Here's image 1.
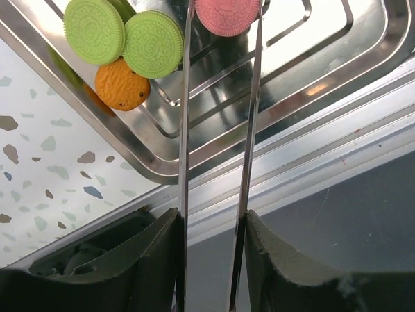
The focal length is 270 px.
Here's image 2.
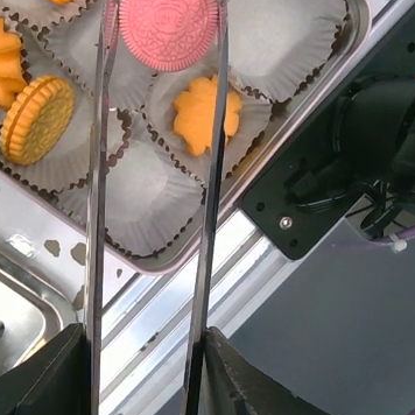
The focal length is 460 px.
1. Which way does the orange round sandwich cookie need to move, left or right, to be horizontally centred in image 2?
Right.
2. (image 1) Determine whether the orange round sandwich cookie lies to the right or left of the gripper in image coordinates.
Left.
